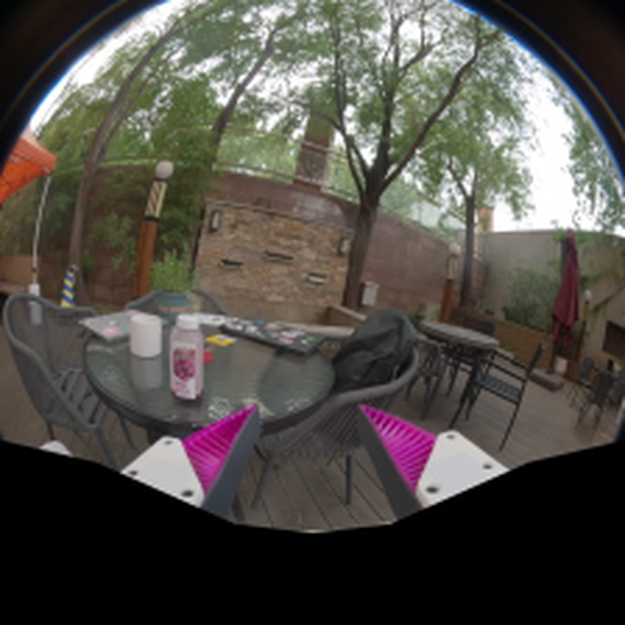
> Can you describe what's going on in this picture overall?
A fisheye view shows an outdoor patio with tables, chairs and leafy trees, with a stone-faced wall in the background. The nearest table holds a bottle, a white cylindrical object and some flat items, and a dark bag rests on a chair beside it. Two gripper fingers with bright magenta ribbed inner faces reach in from the bottom.
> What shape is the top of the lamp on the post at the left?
It is a round globe.
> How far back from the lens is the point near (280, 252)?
about 3.67 m
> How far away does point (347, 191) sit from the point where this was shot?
about 3.94 m
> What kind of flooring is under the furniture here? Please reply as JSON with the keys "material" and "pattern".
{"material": "wood-like decking", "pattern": "long parallel planks"}
